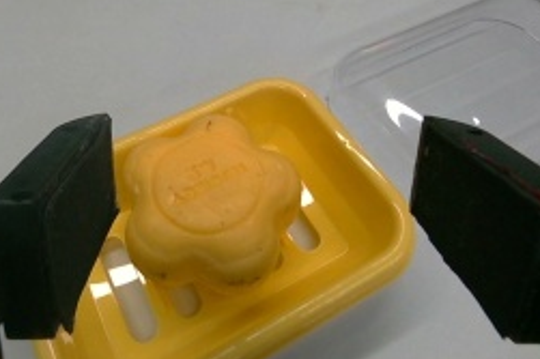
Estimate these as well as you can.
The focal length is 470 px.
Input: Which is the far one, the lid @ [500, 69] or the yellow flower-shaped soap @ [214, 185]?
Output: Farther: the lid
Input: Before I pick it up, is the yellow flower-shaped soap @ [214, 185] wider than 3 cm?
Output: yes
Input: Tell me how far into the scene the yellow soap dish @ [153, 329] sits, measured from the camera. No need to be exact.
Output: Estimated at 17 cm.
